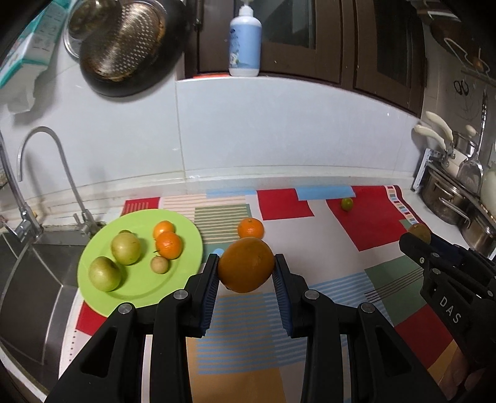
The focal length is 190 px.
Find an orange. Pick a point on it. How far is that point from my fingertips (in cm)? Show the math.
Where the fingertips would meet: at (245, 260), depth ≈ 13.1 cm
Orange: at (245, 266), depth ≈ 9.9 cm
Forward = object depth - fingertip depth = 9.9 - 13.1 = -3.2 cm
Right of the fingertips ≈ 0.0 cm
Down from the fingertips ≈ -0.5 cm
Total distance = √(forward² + right² + down²) = √((-3.2)² + 0.0² + (-0.5)²) = 3.2 cm
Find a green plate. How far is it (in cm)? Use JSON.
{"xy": [142, 287], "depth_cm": 21.9}
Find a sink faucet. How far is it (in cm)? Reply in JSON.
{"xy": [88, 227], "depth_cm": 29.2}
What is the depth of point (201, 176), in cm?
39.0
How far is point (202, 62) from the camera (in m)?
0.301
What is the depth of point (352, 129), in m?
0.362
